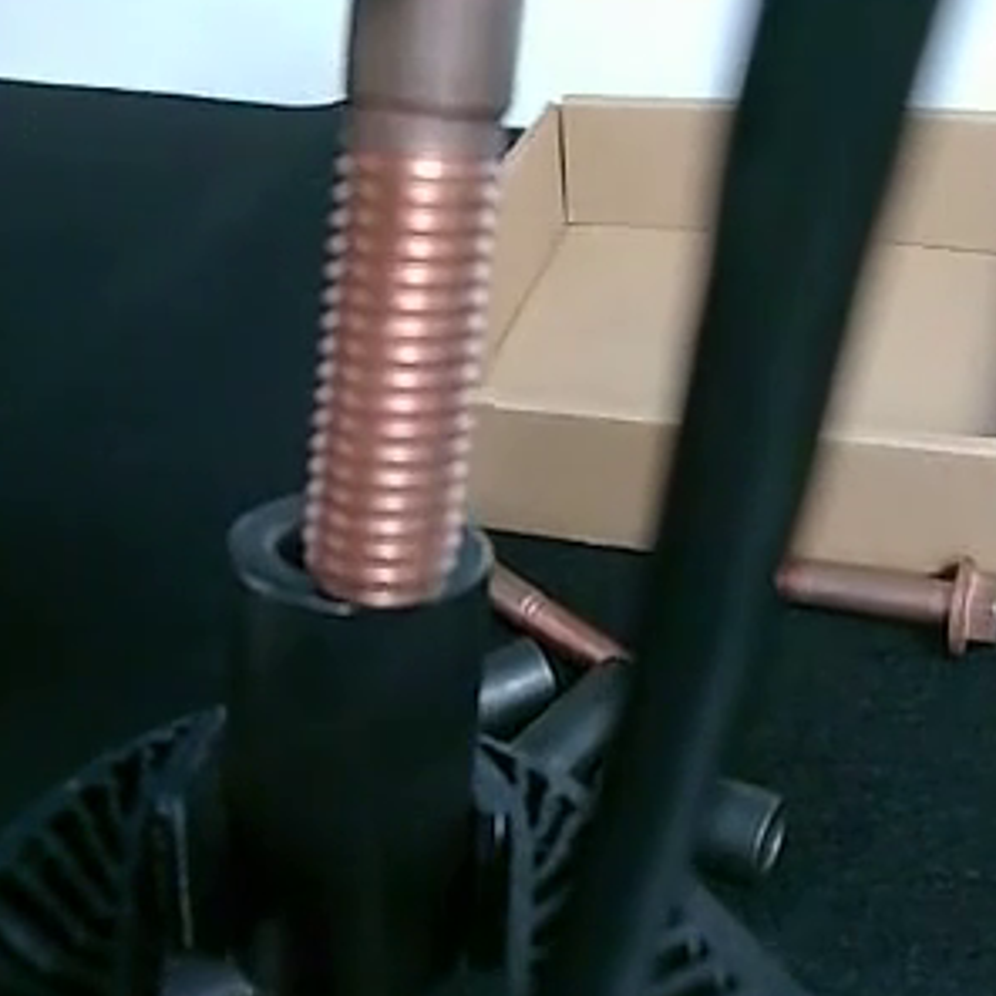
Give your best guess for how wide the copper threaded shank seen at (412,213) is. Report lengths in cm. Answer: Just about 1.0 centimeters.
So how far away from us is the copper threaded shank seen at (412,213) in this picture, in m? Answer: I'd estimate 0.095 meters.
